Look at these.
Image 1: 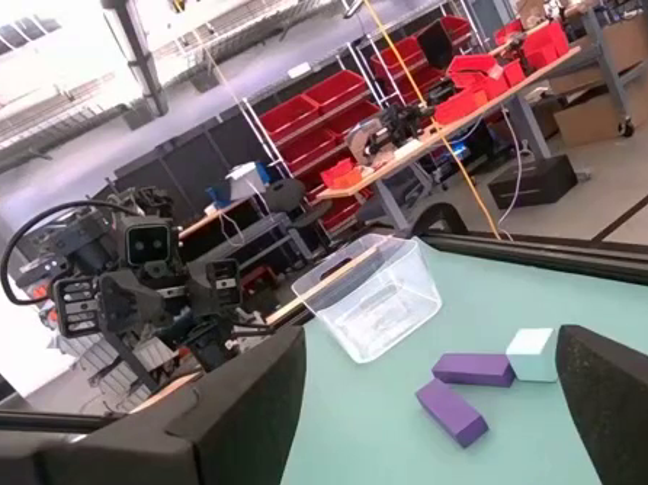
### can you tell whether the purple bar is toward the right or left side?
Right.

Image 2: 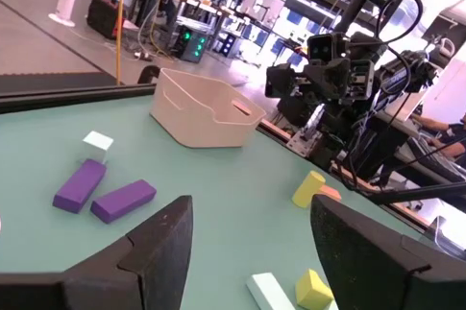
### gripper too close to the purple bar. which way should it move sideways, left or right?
Right.

